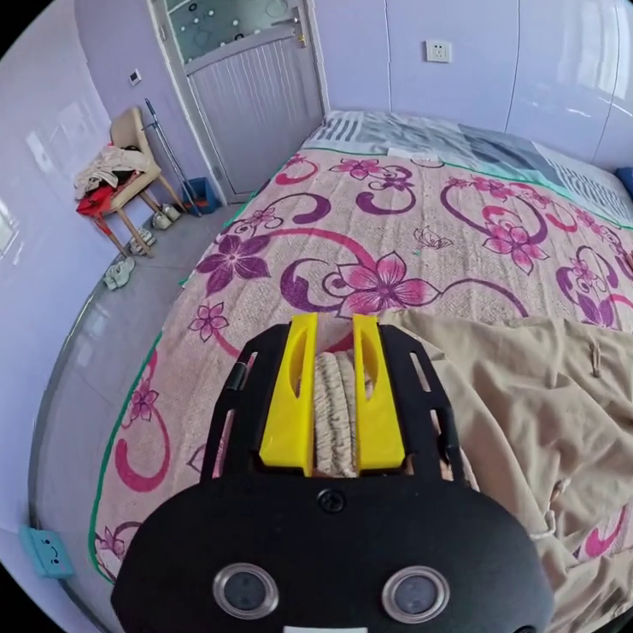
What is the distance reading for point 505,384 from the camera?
262mm

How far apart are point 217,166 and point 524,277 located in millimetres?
2099

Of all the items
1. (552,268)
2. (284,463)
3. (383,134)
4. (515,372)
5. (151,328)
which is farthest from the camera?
(151,328)

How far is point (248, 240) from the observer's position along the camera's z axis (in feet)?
1.636

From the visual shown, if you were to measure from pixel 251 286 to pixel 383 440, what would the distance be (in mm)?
402

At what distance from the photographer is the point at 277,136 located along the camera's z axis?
1.331 meters

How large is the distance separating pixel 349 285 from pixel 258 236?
0.793ft

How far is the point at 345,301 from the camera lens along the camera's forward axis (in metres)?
0.390

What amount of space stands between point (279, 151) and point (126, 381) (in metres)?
1.808

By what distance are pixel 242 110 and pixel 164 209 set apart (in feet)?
4.246

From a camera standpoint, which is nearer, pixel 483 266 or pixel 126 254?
pixel 483 266

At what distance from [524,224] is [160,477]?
0.896 m

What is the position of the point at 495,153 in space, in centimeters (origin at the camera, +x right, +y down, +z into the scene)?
(70.3, -66.1, 65.1)

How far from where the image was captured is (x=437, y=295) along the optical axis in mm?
371

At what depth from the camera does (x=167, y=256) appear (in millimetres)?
1756

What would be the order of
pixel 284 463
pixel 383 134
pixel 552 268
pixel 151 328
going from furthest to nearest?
pixel 151 328
pixel 383 134
pixel 552 268
pixel 284 463

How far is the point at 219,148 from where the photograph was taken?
4.888 feet

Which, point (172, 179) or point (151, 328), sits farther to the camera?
point (172, 179)

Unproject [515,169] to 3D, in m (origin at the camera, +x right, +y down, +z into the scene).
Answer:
(0.704, -0.536, 0.572)

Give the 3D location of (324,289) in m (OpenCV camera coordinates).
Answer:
(0.013, -0.047, 0.409)

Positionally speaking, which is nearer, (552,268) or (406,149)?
(552,268)

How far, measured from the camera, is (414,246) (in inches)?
17.08

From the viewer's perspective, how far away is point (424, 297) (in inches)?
14.70
